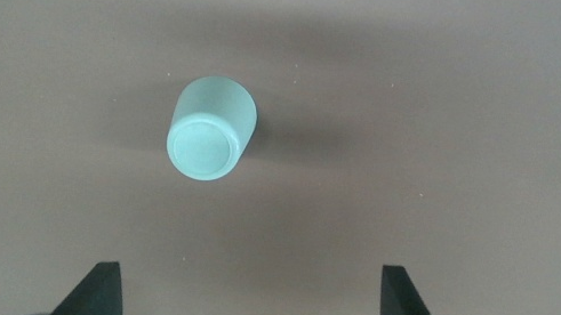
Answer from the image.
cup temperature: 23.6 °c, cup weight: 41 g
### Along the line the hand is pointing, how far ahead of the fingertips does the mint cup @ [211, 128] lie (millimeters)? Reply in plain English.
Close to 173 mm.

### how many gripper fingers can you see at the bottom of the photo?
there are two gripper fingers in view.

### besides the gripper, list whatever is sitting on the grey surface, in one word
cup

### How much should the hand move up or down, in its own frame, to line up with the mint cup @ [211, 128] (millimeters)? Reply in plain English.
Offset is 30 mm up.

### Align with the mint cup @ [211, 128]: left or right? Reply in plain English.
Pretty sure it's left.

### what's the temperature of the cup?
it's 23.6 °c

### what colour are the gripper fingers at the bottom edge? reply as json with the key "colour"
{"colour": "black"}

